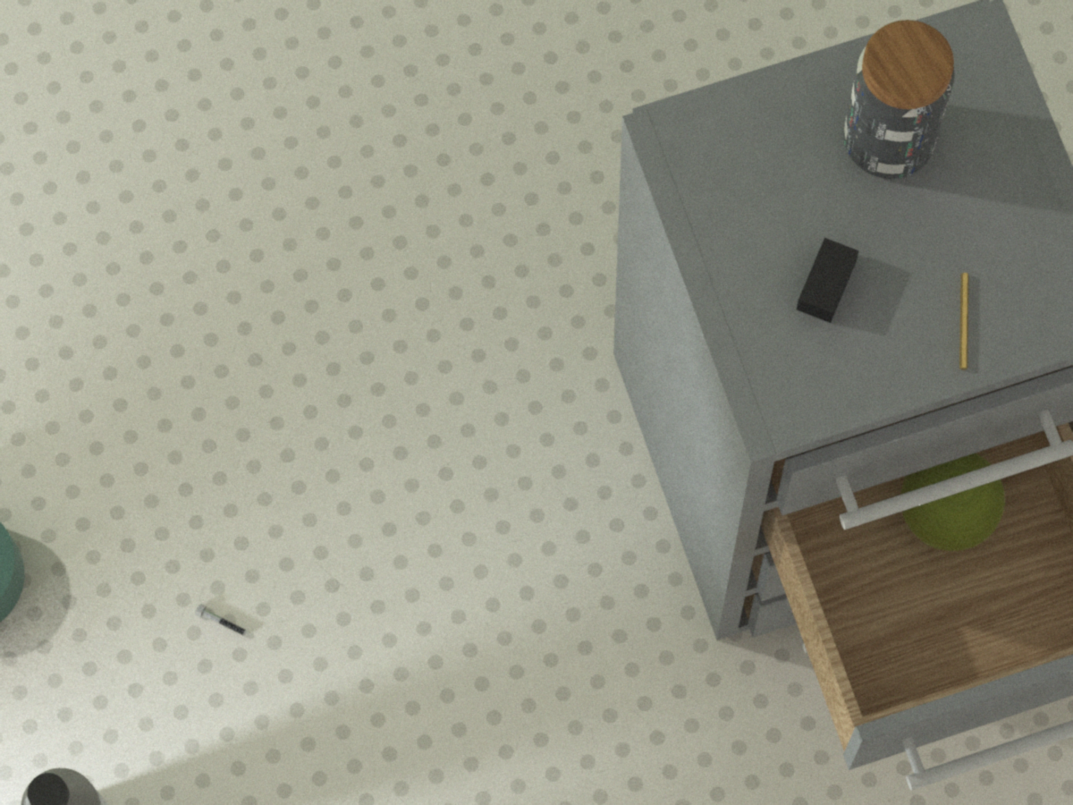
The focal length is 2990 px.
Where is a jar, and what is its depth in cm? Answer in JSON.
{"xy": [899, 99], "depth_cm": 193.3}
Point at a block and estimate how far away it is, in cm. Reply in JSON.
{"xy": [827, 280], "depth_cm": 201.2}
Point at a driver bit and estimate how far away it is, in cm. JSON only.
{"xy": [964, 321], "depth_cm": 201.8}
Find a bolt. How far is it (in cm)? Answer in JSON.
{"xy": [218, 619], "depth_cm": 247.8}
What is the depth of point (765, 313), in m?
2.027
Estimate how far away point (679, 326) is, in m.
2.121
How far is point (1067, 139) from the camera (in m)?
2.610
